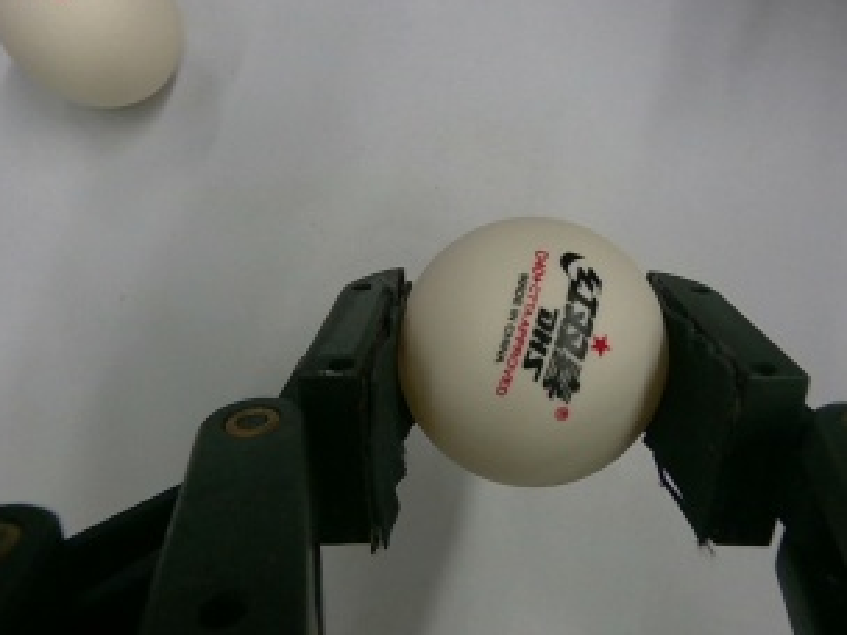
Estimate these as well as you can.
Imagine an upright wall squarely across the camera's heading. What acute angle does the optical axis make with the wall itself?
About 9 degrees
